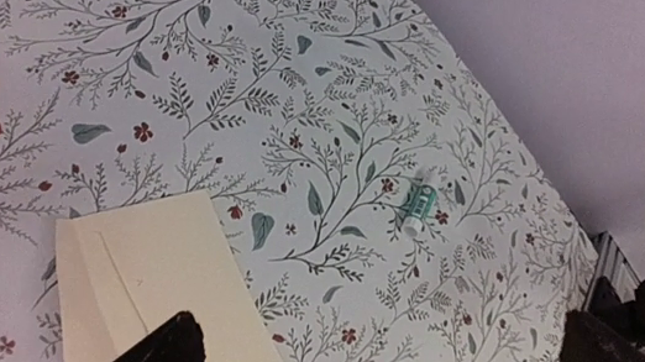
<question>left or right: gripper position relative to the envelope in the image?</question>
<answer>right</answer>
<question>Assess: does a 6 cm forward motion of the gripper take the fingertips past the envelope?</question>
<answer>no</answer>
